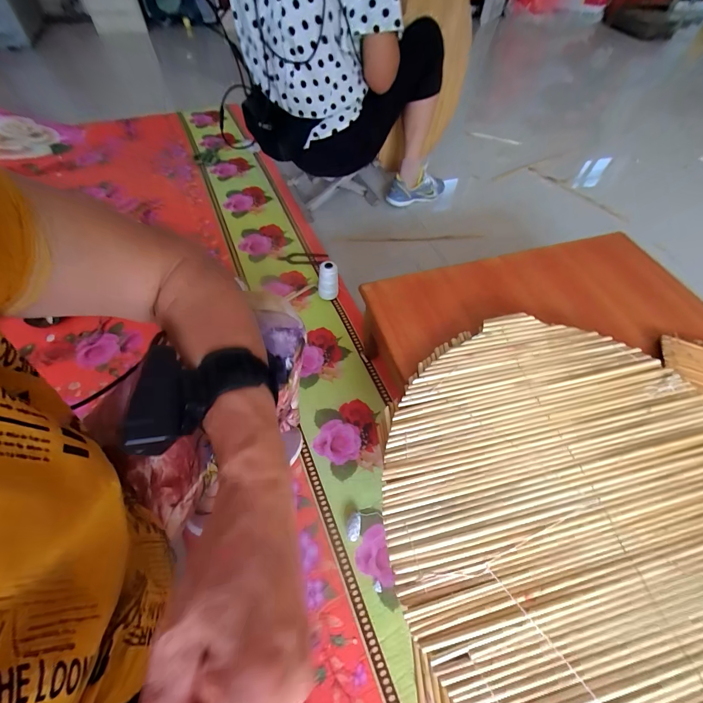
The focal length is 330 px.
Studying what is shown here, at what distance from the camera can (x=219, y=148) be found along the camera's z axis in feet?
3.73

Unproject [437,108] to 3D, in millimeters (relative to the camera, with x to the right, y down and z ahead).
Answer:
(267, -759, 1024)

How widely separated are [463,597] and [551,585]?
106mm

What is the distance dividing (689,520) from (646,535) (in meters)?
0.07

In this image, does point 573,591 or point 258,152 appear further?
point 258,152

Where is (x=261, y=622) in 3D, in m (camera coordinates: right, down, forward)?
(-0.039, 0.116, 0.140)

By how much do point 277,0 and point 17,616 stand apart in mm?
834

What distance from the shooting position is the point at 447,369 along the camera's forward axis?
54.1 cm

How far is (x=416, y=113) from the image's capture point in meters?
0.98

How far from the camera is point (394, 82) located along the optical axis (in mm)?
796

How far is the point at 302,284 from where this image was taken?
93.4 centimetres

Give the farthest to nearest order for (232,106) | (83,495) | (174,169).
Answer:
(232,106) → (174,169) → (83,495)

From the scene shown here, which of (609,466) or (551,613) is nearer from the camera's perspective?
(551,613)

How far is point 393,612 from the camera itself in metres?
0.56

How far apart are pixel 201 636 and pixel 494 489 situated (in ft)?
1.34

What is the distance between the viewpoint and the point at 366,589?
574 millimetres

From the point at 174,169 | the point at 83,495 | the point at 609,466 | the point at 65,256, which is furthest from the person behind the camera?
the point at 174,169

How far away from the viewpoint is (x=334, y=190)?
1.04 metres

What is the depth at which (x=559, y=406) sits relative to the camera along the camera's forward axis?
0.51 meters

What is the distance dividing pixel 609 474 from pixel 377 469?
388 millimetres

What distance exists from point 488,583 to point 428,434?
189mm

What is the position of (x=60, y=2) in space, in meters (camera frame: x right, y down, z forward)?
(-1.233, -1.477, 1.391)

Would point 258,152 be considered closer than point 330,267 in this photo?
No
